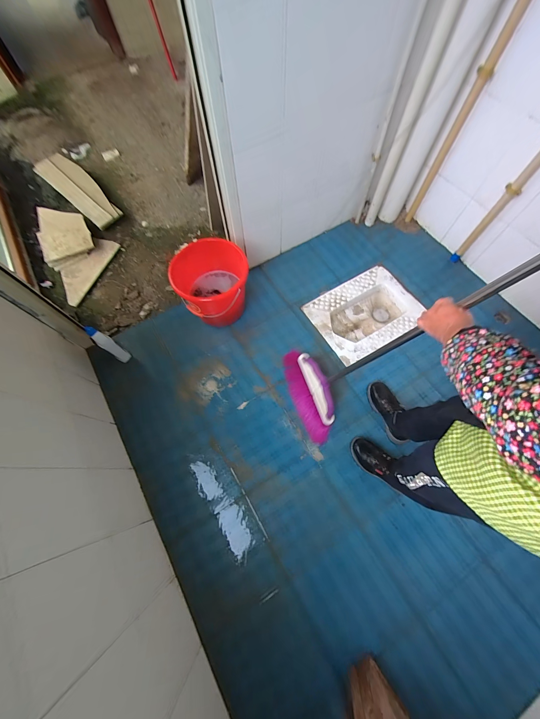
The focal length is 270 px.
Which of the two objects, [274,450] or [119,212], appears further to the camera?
[119,212]

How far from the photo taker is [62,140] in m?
1.83

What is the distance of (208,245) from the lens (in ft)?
3.39

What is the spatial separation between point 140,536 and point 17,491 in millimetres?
357

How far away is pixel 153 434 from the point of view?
1060 millimetres

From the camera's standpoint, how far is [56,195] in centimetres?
158.7

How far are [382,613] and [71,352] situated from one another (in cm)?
142.8

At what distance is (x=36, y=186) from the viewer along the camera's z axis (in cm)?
161.7

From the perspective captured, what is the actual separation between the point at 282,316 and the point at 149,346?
2.026 ft

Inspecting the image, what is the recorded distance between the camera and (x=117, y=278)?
136.6 cm

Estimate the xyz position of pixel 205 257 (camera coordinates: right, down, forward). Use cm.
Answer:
(-25.6, -40.7, 106.3)

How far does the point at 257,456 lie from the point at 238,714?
0.69m

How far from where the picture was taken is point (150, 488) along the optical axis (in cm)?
98.4

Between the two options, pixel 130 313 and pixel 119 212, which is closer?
pixel 130 313

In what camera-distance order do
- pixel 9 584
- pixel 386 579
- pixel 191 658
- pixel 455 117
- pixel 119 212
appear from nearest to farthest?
pixel 9 584
pixel 191 658
pixel 386 579
pixel 455 117
pixel 119 212

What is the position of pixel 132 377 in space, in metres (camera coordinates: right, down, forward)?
(-0.603, 0.078, 1.167)

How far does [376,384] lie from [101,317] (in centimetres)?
127.3

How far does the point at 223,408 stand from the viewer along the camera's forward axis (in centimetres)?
108.5

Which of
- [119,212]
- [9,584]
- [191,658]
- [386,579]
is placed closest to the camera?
[9,584]

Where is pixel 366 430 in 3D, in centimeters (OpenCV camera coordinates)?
(37.5, 27.8, 103.9)

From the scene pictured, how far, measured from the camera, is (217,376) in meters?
1.13

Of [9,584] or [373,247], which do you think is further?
[373,247]

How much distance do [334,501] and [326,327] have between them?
2.309 feet
